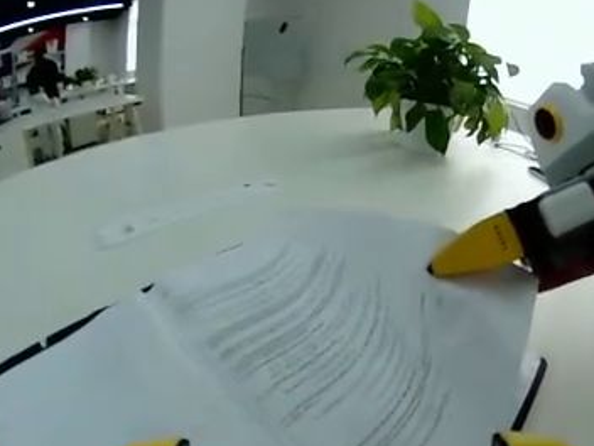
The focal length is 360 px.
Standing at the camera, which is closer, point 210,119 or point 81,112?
point 81,112

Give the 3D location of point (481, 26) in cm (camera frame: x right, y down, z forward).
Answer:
(119.8, -143.0, 195.1)

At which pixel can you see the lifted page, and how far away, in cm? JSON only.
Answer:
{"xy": [323, 331], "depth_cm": 25.9}

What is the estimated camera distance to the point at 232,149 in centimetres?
76.8

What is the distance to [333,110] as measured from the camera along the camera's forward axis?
136.5 centimetres

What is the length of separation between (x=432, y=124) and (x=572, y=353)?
58.8 centimetres

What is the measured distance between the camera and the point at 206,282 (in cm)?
31.2

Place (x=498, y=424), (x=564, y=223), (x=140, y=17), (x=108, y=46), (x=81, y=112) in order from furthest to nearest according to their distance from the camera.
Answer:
(x=108, y=46) > (x=140, y=17) > (x=81, y=112) > (x=498, y=424) > (x=564, y=223)

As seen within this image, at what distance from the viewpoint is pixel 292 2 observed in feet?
9.539

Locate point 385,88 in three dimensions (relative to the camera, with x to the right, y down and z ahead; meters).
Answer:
(0.200, -0.326, 0.789)

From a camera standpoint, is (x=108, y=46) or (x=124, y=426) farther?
(x=108, y=46)

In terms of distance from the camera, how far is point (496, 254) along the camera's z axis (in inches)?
6.15

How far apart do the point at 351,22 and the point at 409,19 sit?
51.0cm

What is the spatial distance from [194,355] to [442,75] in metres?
0.754

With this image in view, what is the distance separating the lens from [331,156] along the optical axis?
732mm

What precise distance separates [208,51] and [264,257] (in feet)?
9.075

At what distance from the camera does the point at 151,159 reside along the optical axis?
712 millimetres

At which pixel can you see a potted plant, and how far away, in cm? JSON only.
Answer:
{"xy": [439, 83], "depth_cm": 70.8}

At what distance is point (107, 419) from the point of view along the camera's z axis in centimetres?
18.3
